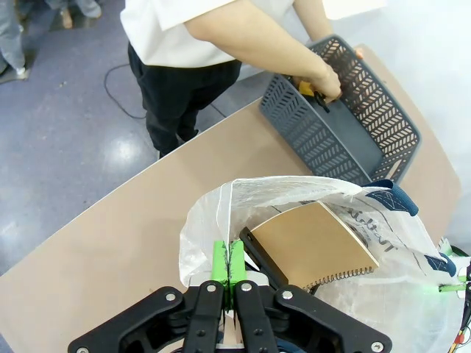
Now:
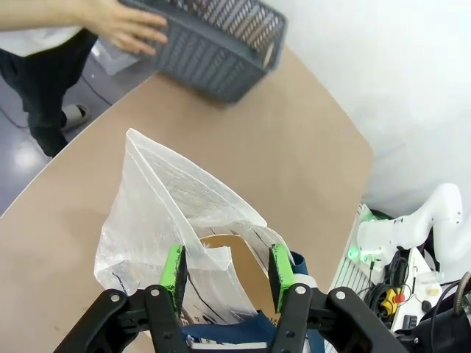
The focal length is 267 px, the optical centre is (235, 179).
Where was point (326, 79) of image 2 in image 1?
[425, 114]
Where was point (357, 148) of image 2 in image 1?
[448, 183]
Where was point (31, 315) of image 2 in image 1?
[133, 271]
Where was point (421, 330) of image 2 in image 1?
out of view
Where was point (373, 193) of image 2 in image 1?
[454, 234]
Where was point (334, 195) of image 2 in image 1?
[422, 223]
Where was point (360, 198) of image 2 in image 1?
[444, 230]
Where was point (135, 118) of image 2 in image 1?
[262, 121]
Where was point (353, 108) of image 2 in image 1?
[448, 146]
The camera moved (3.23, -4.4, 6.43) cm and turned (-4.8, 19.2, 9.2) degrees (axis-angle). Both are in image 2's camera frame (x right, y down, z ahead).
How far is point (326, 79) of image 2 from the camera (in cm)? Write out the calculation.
In image 1: (425, 114)
Lens distortion: too large to triangulate
Depth ≈ 137.3 cm
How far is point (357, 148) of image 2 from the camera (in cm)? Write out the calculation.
In image 1: (448, 183)
Lens distortion: too large to triangulate
Depth ≈ 76.9 cm
